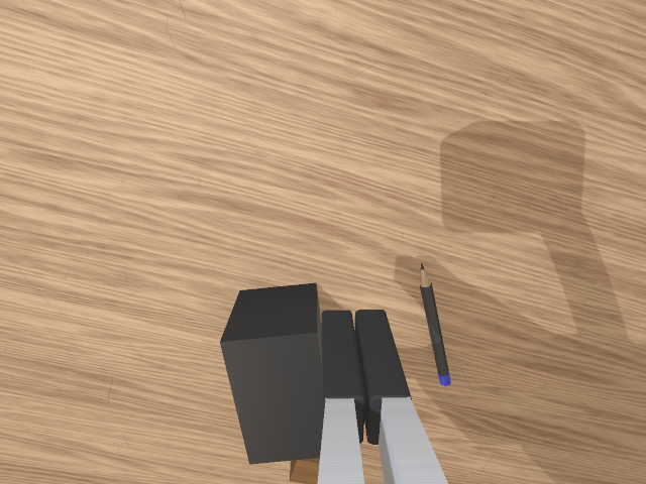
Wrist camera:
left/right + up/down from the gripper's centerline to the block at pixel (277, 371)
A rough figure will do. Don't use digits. Left three centimetres and down eight centimetres.
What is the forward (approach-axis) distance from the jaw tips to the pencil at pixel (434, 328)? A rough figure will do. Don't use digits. Twelve centimetres.
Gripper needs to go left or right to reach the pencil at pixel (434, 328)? Right.
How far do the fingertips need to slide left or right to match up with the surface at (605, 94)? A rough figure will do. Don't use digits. Right fifteen centimetres.
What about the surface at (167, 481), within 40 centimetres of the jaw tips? Yes.
